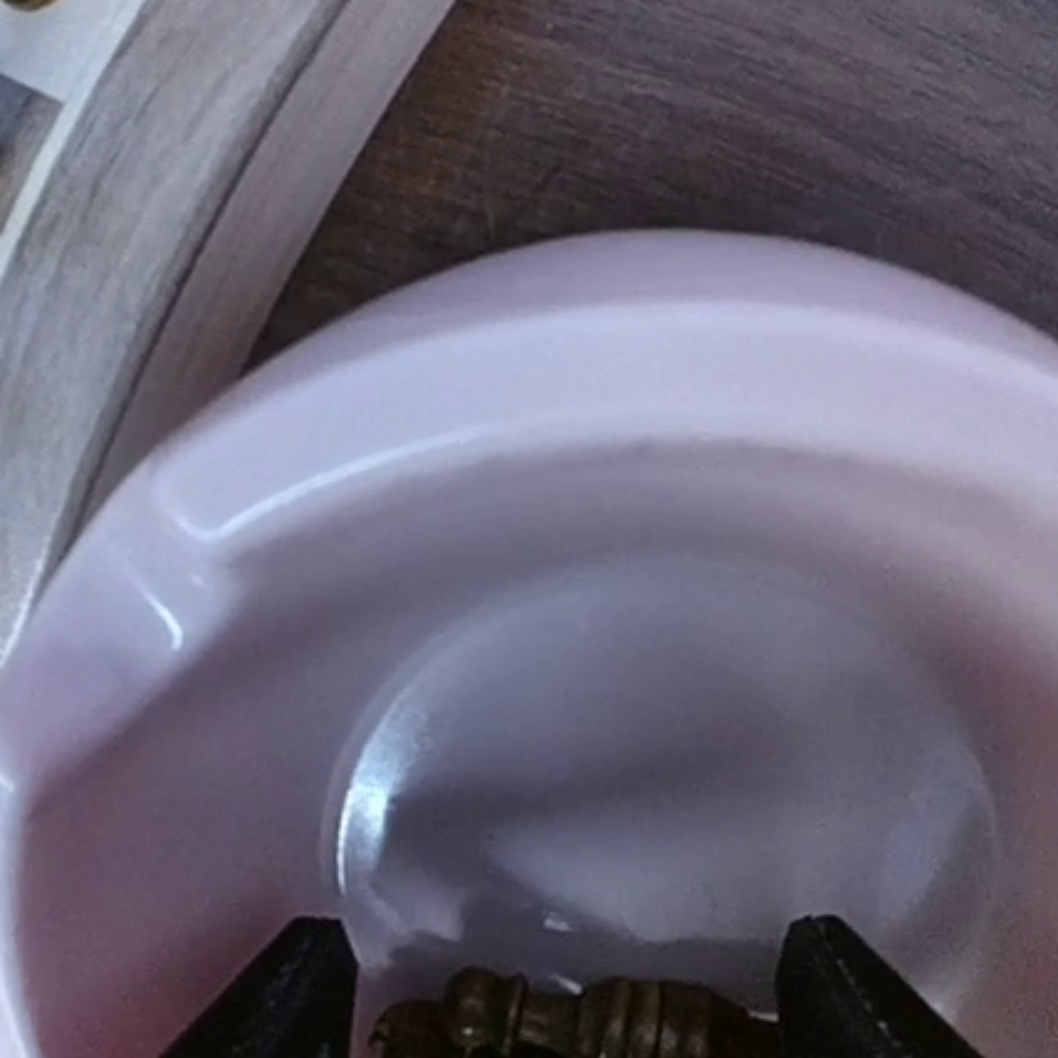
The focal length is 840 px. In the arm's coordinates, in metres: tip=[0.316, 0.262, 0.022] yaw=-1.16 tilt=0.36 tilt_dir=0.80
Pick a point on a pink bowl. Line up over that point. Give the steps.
Pink bowl: pixel (646, 599)
Spot straight below the gripper: (571, 946)
Error right in the image: about 0.009 m
Error up in the image: about 0.045 m
Image right, in the arm's axes = (cos(yaw), sin(yaw)) = (cos(-1.16), sin(-1.16)) = (0.399, -0.917)
Image up, in the arm's axes = (-sin(yaw), cos(yaw)) = (0.917, 0.399)
Move = error right * image right + error up * image up = 0.009 * (0.399, -0.917) + 0.045 * (0.917, 0.399) = (0.045, 0.010) m
New position = tip + move = (0.316, 0.262) + (0.045, 0.010) = (0.361, 0.272) m
Length of the move = sqrt(0.045^2 + 0.010^2) = 0.046 m
Lined up before moving (within 0.02 m)? 0.046 >= 0.02, so no
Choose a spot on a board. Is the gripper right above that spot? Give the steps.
Board: pixel (179, 117)
Spot straight below the gripper: (571, 946)
Error right in the image: about -0.036 m
Error up in the image: about 0.098 m
Image right, in the arm's axes = (cos(yaw), sin(yaw)) = (cos(-1.16), sin(-1.16)) = (0.399, -0.917)
Image up, in the arm's axes = (-sin(yaw), cos(yaw)) = (0.917, 0.399)
Move = error right * image right + error up * image up = -0.036 * (0.399, -0.917) + 0.098 * (0.917, 0.399) = (0.076, 0.072) m
New position = tip + move = (0.316, 0.262) + (0.076, 0.072) = (0.392, 0.334) m
Length of the move = sqrt(0.076^2 + 0.072^2) = 0.105 m
Lined up (within 0.02 m)? 0.105 >= 0.02, so no
